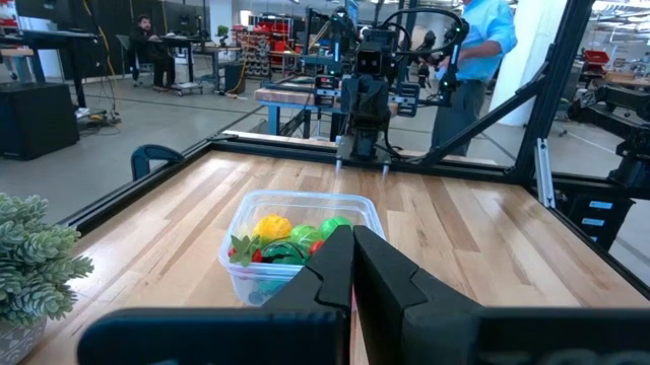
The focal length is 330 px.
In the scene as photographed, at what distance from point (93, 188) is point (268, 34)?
323.9 cm

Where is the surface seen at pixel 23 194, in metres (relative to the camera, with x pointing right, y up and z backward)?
(-1.971, -0.052, -2.113)

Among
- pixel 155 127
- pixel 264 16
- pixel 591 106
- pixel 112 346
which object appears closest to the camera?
pixel 112 346

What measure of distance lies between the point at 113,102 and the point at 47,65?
80.6 centimetres

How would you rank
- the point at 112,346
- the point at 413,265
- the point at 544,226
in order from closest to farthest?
the point at 112,346 < the point at 413,265 < the point at 544,226

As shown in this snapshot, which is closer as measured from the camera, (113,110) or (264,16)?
(113,110)

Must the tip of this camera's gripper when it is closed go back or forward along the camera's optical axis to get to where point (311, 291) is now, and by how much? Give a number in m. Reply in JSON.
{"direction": "back", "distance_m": 0.046}

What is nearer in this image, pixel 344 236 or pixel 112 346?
pixel 112 346

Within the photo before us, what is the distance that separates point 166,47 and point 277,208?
513.6 centimetres

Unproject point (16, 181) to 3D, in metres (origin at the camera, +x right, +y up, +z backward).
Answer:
(-2.152, 0.029, -2.254)

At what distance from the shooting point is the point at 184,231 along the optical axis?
18.12 inches

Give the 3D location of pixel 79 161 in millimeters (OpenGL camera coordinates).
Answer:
(-2021, 199, -2655)

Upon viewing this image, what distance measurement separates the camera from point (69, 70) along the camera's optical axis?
375.4cm

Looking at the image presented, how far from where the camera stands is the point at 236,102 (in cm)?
519.7

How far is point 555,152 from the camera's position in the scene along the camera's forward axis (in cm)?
352.2

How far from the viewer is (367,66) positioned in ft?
2.068

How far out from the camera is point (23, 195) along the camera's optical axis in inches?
82.63

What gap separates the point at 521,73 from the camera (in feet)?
12.310

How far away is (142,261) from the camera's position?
0.393 metres

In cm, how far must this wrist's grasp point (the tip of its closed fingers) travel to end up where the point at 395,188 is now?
57.7

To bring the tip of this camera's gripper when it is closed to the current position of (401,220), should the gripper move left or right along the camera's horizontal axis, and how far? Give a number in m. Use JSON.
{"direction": "right", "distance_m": 0.112}

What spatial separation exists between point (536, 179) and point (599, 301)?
372 mm

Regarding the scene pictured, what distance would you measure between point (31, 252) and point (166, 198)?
32.7 cm

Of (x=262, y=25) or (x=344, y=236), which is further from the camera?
(x=262, y=25)

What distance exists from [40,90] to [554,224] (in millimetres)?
3561

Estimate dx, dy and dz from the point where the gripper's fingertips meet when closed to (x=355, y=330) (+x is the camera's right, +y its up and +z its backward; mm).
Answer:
(18, -123, -215)

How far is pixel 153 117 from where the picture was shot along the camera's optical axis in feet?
13.411
